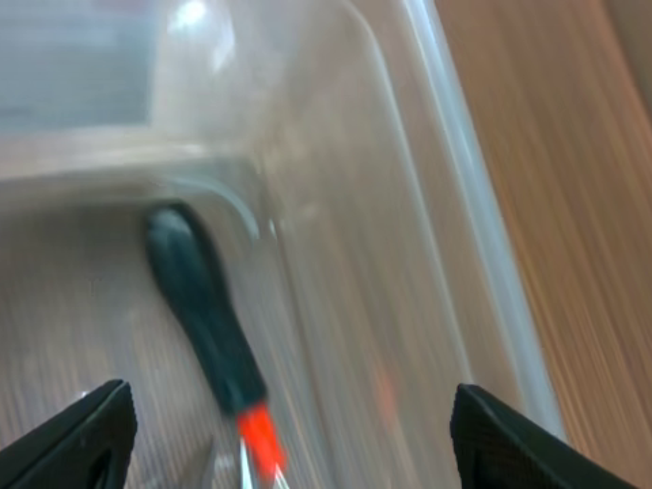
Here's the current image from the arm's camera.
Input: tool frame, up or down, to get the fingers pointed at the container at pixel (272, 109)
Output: Up.
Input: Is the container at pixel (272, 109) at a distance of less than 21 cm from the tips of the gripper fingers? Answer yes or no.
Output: Yes.
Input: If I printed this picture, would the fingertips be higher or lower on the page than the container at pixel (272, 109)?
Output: Lower.
